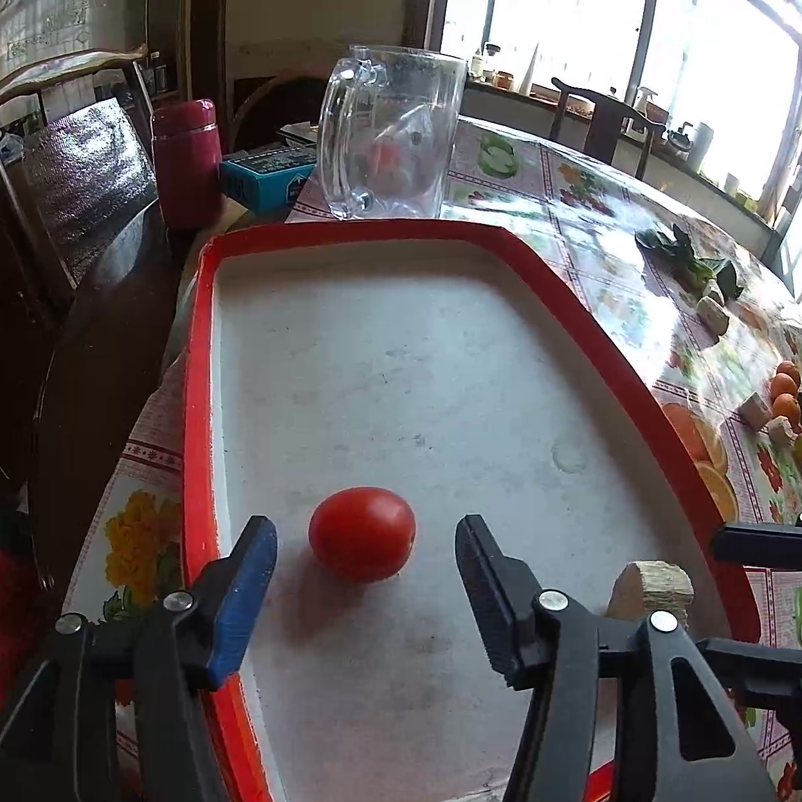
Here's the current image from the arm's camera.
To swap the maroon flask and the red tomato near [363, 534], which way should someone at the camera slide the maroon flask, right or left?
right

If an editor dragged the two together until they overlapped, respecting occlusion by depth, which of the red tomato near [363, 534] or the maroon flask would stay fully visible?
the red tomato

If the two were slid sideways, each keeping its distance from the camera, until they overlapped in the picture, which of the red tomato near [363, 534] or the maroon flask would be partly hidden?
the maroon flask

To close the gap between the red tomato near [363, 534] and the maroon flask by moving only the maroon flask, which way should the arm slide it in the image, right or left?
right

